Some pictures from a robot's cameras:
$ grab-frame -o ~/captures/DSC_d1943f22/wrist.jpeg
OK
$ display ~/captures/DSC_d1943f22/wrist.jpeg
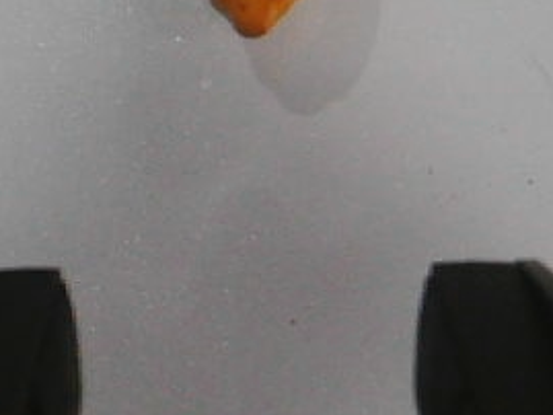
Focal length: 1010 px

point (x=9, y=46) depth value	11.2 in
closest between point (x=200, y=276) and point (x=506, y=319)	point (x=506, y=319)
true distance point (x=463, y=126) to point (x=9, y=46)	5.1 in
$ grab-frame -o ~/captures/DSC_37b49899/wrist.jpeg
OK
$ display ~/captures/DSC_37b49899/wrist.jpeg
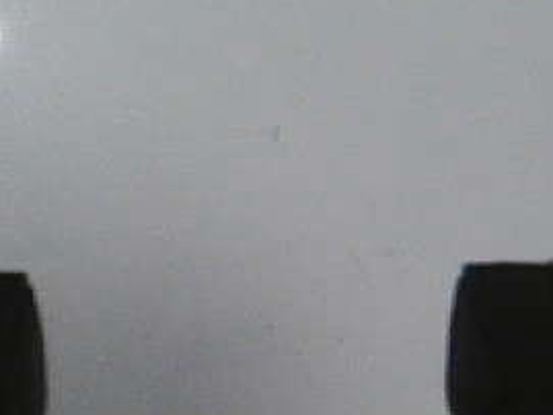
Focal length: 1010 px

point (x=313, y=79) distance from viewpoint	15.7 in
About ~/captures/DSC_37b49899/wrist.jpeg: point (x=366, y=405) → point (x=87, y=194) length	4.9 in
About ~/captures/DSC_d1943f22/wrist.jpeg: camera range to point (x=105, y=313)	10.7 in
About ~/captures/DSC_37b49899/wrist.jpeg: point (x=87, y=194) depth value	14.9 in
